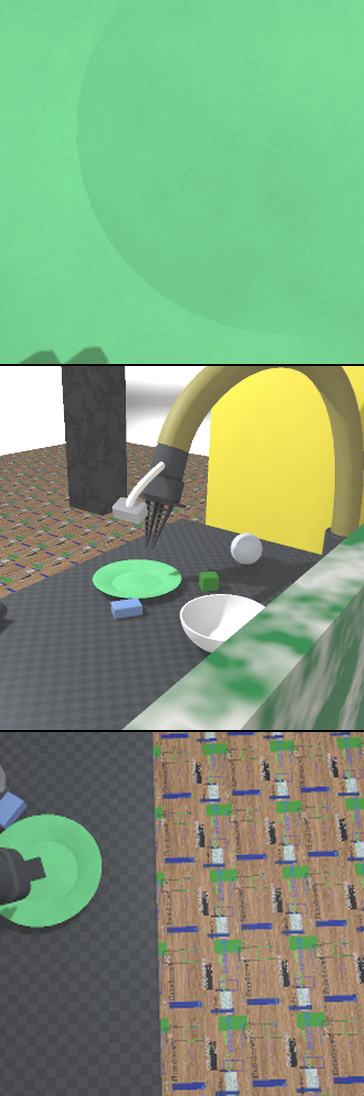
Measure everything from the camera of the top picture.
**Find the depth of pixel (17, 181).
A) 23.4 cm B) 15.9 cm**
B

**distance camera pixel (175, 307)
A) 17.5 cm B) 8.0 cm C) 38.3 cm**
A

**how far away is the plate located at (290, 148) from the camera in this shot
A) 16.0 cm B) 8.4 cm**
A

